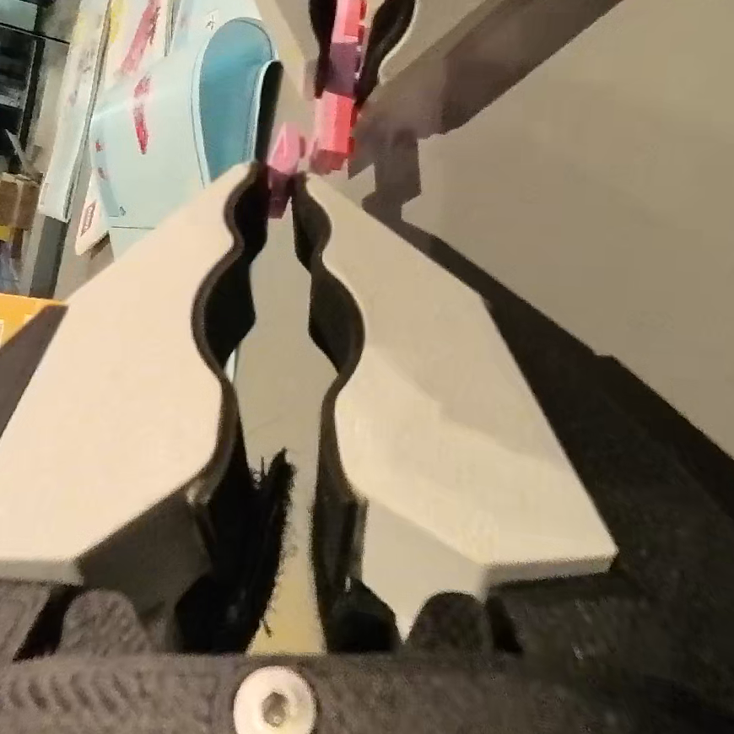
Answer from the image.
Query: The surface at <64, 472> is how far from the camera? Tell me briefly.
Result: The camera depth at the surface at <64, 472> is 2.8 inches.
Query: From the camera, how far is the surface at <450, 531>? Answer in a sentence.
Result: Relative to the camera, the surface at <450, 531> sits at a depth of 2.8 inches.
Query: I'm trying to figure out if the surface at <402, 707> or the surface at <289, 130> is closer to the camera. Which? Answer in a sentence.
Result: Between the surface at <402, 707> and the surface at <289, 130>, the lens is nearest to the surface at <402, 707>.
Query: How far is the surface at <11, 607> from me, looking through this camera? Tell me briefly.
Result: The camera depth at the surface at <11, 607> is 2.4 inches.
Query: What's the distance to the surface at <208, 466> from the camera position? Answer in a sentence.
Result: Judging by eye, the surface at <208, 466> is 2.9 inches from the camera.
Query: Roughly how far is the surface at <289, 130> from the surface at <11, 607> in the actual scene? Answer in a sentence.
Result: The direct distance between the surface at <289, 130> and the surface at <11, 607> works out to 4.3 inches.
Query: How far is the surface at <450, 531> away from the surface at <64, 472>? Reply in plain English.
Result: Straight-line distance, the surface at <450, 531> to the surface at <64, 472>: 1.6 inches.
